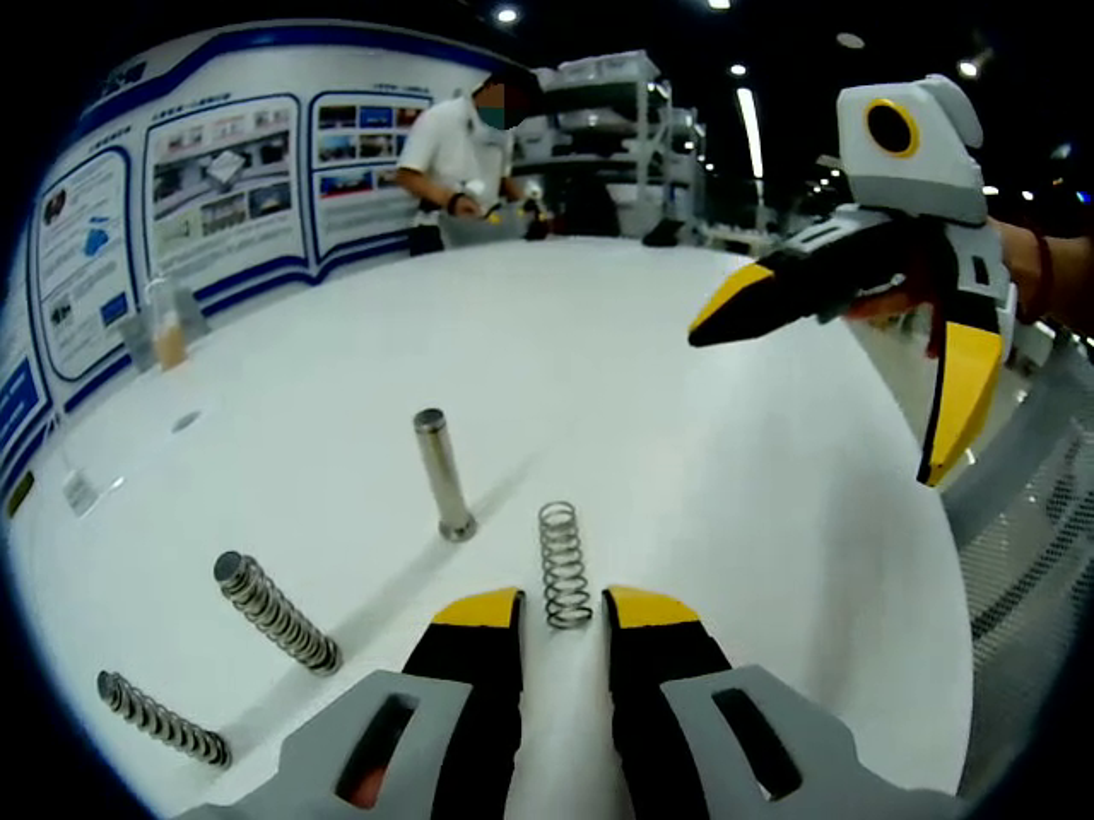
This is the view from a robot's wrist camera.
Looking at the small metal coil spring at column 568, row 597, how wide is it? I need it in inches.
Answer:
0.6 in
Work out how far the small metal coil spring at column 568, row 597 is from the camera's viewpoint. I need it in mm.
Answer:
121 mm
